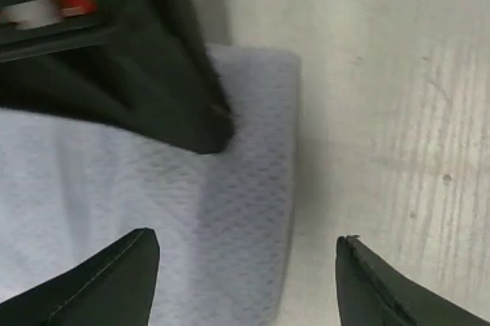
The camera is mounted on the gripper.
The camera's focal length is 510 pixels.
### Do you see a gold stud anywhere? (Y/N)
N

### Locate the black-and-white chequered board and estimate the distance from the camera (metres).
The camera can't see the black-and-white chequered board from here.

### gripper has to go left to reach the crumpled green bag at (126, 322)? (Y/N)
I can't see the crumpled green bag here.

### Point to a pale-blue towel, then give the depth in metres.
(4, 194), 0.229m

